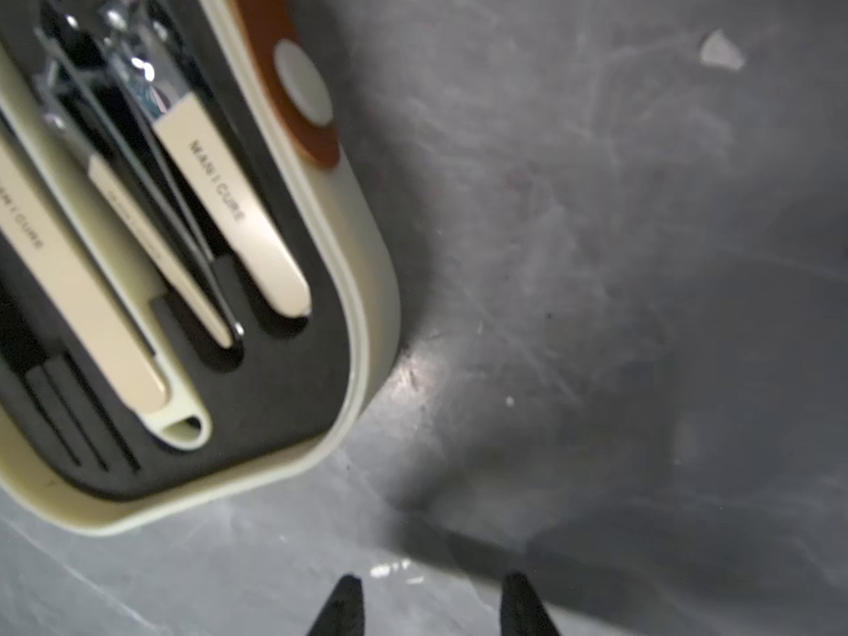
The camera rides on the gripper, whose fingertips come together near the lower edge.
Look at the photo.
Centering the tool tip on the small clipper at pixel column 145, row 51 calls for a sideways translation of 4.1 cm left.
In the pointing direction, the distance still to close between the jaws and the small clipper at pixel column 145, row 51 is 1.7 cm.
